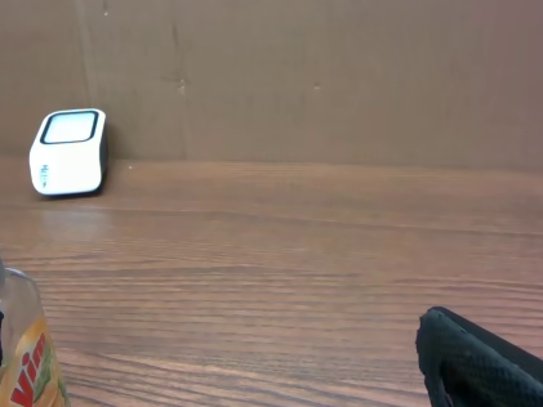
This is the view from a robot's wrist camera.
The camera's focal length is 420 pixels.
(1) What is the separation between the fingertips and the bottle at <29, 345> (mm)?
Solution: 143 mm
